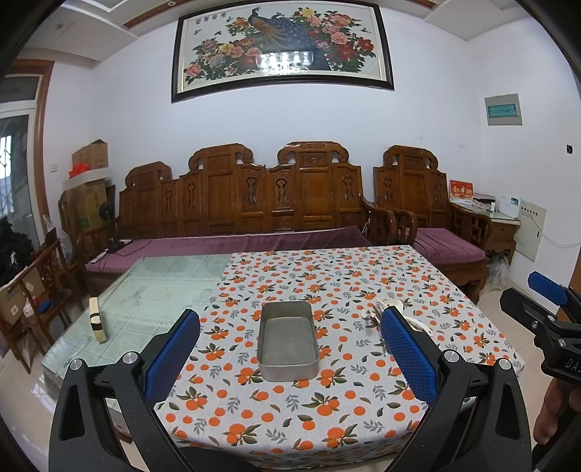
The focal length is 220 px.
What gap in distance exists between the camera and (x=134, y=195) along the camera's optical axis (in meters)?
1.607

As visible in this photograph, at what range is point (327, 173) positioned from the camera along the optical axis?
61.48 inches

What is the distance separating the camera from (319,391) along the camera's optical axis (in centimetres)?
36.2

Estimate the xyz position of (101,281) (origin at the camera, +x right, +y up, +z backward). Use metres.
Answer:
(-1.301, -0.242, -1.122)

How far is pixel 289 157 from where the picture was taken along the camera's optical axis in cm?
155.8

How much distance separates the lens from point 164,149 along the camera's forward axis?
1.539 metres

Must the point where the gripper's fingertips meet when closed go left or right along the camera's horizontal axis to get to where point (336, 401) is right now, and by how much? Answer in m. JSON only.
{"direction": "right", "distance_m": 0.085}

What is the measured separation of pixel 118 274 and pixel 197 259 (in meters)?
0.694

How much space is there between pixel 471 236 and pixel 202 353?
174.9cm

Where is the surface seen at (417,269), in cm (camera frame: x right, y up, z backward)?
(49.7, -9.0, -76.6)

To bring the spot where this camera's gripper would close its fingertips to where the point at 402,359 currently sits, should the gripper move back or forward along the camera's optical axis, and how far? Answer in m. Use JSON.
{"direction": "back", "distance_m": 0.046}

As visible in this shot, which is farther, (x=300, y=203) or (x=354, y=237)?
(x=300, y=203)

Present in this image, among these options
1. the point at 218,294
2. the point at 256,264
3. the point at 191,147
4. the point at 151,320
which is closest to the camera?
the point at 151,320

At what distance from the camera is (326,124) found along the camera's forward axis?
1478mm

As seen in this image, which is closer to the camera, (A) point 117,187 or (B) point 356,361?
(B) point 356,361

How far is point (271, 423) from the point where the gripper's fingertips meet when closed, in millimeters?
321

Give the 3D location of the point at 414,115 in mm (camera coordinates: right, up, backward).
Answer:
(1022, 1081, -1395)

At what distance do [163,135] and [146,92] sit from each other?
1.705ft

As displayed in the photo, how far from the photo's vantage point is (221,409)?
12.61 inches

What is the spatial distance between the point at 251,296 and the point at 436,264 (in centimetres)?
100.7

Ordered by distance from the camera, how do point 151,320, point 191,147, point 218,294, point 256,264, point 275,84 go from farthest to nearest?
point 191,147, point 275,84, point 256,264, point 218,294, point 151,320

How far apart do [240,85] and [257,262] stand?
4.628 feet

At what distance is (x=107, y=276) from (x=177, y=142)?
45.80 inches

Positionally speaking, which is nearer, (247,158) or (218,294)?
(218,294)

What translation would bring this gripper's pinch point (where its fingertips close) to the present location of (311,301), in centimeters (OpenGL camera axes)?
(6.4, -12.6, -51.4)

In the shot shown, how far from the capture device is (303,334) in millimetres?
514

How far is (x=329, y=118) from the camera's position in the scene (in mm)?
1459
